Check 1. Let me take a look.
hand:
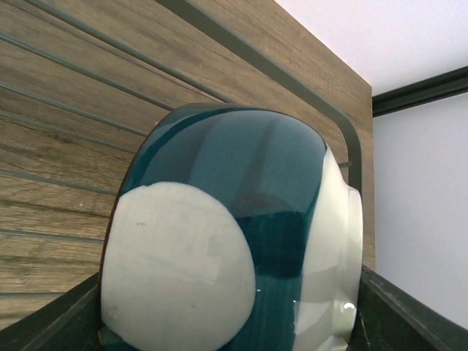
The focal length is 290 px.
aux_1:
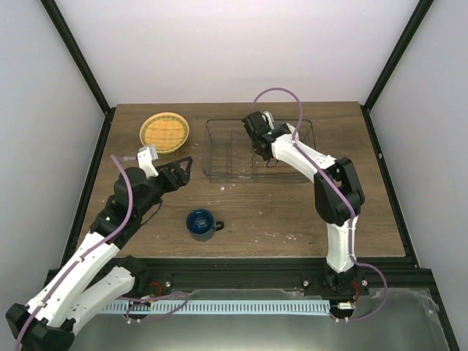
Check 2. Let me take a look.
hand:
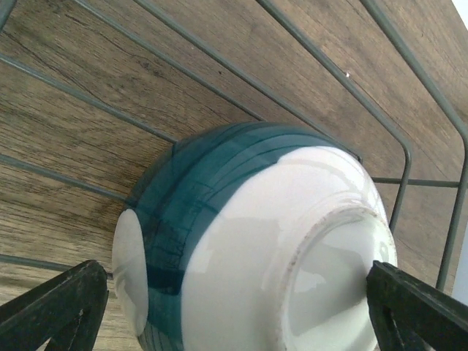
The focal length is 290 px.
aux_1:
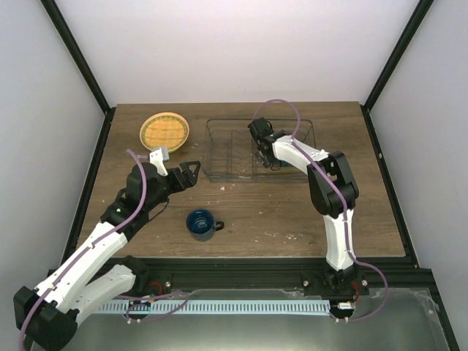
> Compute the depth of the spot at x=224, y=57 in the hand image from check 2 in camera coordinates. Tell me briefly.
About 6.1 in.
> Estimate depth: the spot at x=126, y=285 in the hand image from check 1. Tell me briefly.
2.6 in, roughly.
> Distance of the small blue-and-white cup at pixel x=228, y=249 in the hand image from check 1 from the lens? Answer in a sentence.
It's about 2.5 in away.
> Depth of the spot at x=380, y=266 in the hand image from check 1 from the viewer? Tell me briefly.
18.3 in or so.
